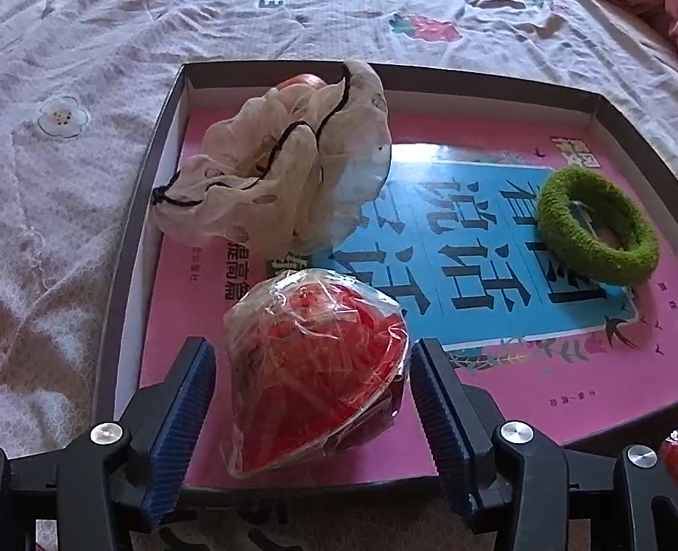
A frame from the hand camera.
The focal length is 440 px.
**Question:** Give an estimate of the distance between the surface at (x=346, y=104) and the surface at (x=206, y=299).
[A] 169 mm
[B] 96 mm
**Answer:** [B] 96 mm

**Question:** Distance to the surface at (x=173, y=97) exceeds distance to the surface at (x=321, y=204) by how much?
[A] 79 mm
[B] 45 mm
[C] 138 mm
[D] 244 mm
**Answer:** [B] 45 mm

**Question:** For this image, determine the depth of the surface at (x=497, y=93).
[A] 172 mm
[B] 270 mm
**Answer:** [B] 270 mm

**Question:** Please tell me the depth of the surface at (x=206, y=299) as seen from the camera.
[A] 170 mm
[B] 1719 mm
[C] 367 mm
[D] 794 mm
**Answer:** [A] 170 mm

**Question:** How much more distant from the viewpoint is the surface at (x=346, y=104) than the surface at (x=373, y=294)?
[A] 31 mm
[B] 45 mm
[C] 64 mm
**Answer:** [B] 45 mm

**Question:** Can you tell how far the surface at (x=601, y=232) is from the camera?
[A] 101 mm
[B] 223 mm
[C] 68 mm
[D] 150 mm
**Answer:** [B] 223 mm

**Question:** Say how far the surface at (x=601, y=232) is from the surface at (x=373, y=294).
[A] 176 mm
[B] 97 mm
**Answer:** [A] 176 mm

